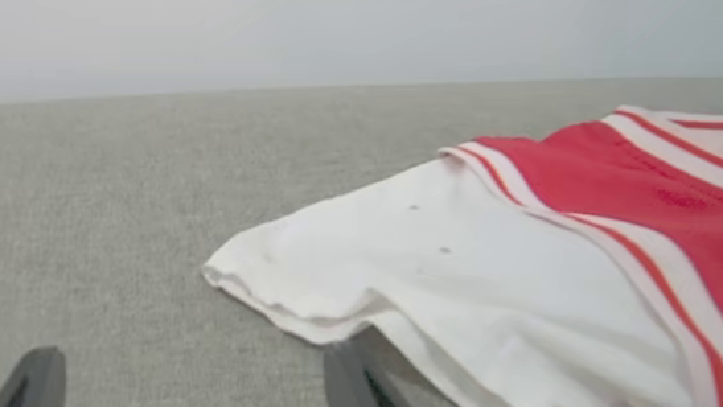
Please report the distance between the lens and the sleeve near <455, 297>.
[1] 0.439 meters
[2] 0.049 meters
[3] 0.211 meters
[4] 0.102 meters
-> [3] 0.211 meters
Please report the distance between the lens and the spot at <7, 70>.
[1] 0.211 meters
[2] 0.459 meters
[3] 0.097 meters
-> [2] 0.459 meters
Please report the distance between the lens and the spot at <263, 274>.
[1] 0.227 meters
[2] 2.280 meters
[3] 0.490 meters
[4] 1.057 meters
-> [1] 0.227 meters
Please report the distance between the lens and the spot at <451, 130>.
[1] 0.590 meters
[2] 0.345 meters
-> [2] 0.345 meters
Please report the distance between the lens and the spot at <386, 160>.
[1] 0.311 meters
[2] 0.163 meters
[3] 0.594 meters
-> [1] 0.311 meters
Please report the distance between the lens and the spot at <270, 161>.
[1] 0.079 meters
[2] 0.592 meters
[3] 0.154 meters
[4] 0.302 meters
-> [4] 0.302 meters
